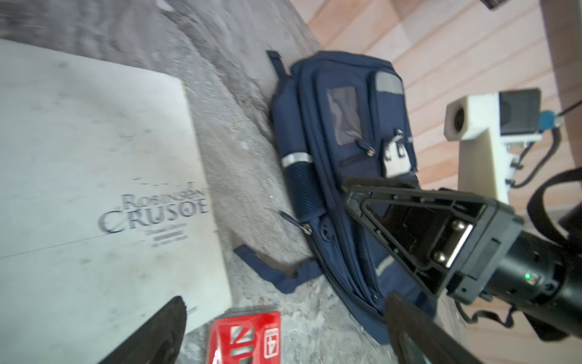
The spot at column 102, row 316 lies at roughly 5.6 in from the camera.
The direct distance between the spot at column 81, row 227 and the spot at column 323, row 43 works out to 22.4 in.
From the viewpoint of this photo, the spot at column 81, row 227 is 5.8 in away.
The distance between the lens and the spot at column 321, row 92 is 10.8 in.
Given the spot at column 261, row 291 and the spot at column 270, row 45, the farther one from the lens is the spot at column 270, row 45.
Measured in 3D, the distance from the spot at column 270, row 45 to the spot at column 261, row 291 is 14.3 in.
